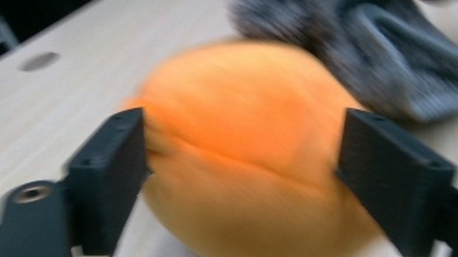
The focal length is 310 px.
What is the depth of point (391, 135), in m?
0.077
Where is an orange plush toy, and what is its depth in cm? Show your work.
Location: (243, 102)
Endpoints: (152, 174), (338, 147)
Apparent size = √((338 − 152)² + (174 − 147)²) = 188 px
True size ≈ 6.1 cm
Distance from the camera = focal length × true size ÷ apparent size = 310 × 6.1 ÷ 188 = 10.1 cm
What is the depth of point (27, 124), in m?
0.309
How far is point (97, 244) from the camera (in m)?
0.068
